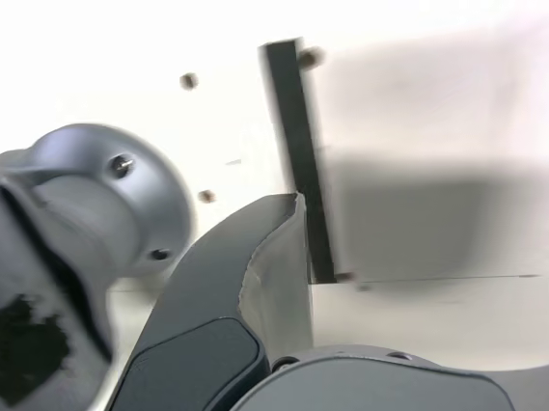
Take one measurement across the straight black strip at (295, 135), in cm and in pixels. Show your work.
Actual span ≈ 14.8 cm
Edge pixels: (279, 43), (321, 283)
Span in the image = √((321 − 279)² + (283 − 43)²) = 244 px
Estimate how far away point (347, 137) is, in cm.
19.9
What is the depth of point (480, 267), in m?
0.233
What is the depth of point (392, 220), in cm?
22.3
